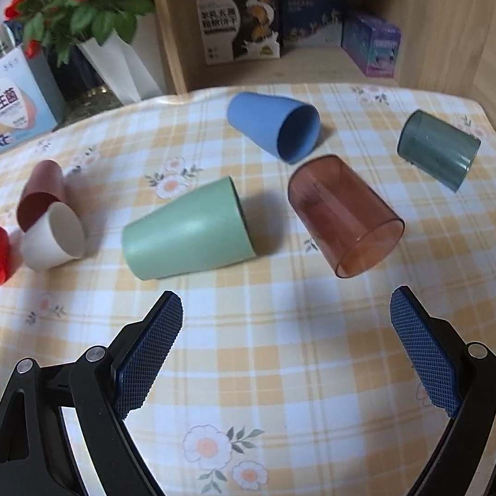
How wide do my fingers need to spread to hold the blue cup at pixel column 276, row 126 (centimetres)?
6.3
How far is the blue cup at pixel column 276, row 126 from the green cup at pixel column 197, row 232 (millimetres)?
140
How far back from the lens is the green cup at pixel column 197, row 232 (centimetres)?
20.6
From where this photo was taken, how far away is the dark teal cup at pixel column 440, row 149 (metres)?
0.281
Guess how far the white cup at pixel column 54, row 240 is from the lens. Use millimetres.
209
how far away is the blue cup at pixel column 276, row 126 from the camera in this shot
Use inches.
11.0
